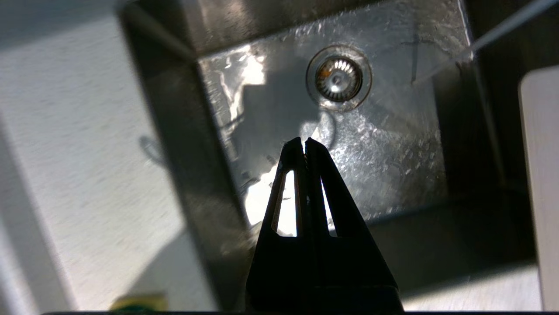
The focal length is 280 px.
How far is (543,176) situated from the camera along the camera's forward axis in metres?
0.310

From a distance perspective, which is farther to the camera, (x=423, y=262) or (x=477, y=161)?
(x=477, y=161)

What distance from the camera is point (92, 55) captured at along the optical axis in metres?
0.299

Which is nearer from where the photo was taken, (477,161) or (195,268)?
(195,268)

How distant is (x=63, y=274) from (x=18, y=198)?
0.321 feet

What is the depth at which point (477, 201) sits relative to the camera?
49.1cm

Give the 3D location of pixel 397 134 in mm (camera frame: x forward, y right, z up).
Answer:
(534, 222, 52)

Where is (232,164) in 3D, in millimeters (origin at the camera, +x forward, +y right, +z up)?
(525, -88, -5)

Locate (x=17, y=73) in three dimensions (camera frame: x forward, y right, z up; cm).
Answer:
(30.2, -28.3, 9.5)

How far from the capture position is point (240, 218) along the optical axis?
512 millimetres

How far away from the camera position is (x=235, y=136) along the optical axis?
0.526 m

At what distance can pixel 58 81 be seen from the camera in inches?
11.91

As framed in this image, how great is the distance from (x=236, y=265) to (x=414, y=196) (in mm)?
346

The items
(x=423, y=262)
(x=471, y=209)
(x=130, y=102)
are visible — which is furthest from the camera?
(x=471, y=209)

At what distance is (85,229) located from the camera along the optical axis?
31.8cm

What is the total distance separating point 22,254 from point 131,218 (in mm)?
108

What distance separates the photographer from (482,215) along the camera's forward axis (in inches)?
17.50

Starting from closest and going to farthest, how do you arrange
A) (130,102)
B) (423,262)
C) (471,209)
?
(130,102)
(423,262)
(471,209)

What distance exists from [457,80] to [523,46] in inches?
4.54

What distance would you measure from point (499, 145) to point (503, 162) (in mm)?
31

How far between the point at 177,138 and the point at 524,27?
51.5 cm

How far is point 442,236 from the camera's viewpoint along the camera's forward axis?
41.7cm

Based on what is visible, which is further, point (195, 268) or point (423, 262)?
point (423, 262)
